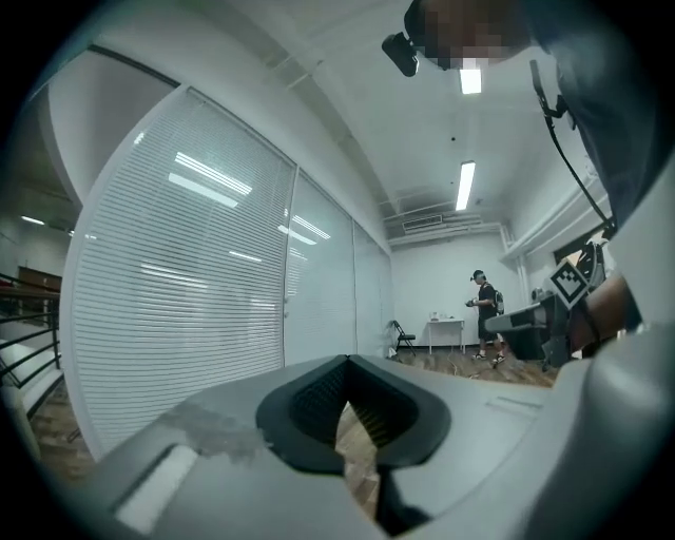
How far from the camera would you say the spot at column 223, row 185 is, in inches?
29.9 inches

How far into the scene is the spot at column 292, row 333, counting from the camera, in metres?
1.110 metres

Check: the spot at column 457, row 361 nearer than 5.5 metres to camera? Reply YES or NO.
YES

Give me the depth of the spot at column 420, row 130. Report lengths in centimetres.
159.6 centimetres

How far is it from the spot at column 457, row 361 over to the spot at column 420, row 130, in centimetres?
388.4 centimetres

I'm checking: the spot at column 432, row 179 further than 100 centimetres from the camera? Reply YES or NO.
YES

